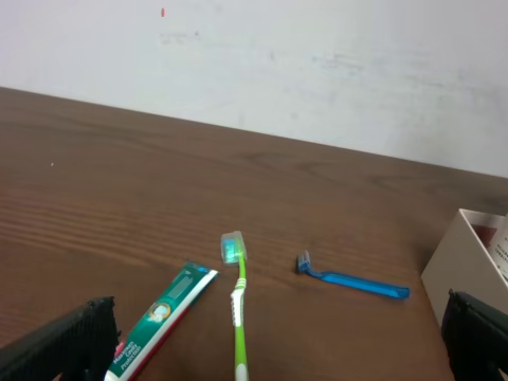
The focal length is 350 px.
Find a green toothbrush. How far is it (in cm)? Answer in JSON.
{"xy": [234, 254], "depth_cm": 33.1}
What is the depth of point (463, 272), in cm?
29.2
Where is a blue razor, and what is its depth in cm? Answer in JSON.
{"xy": [394, 291], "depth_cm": 32.9}
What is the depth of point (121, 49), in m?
0.548
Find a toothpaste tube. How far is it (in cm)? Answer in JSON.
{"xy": [149, 332], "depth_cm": 24.0}
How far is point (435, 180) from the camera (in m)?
0.576
